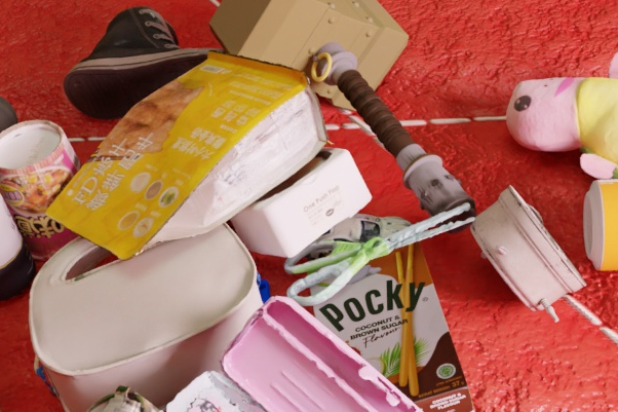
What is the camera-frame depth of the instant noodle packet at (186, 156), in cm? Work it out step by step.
Edges: (73, 232), (304, 74)
Physical size across the line of sight ≈ 24.8 cm
Size in pixels = √((304 − 73)² + (232 − 74)²) = 280 px
Focal length ≈ 940 px
Depth = focal length × physical size ÷ size in pixels = 940 × 24.8 ÷ 280 = 83.3 cm
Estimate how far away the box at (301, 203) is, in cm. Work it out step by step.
Edges: (249, 249), (358, 167)
Physical size across the line of sight ≈ 12.3 cm
Size in pixels = √((358 − 249)² + (249 − 167)²) = 136 px
Depth = focal length × physical size ÷ size in pixels = 940 × 12.3 ÷ 136 = 85.0 cm
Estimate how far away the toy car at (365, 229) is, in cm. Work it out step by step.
Edges: (318, 240), (411, 222)
Physical size across the line of sight ≈ 8.7 cm
Size in pixels = √((411 − 318)² + (240 − 222)²) = 95 px
Depth = focal length × physical size ÷ size in pixels = 940 × 8.7 ÷ 95 = 86.1 cm
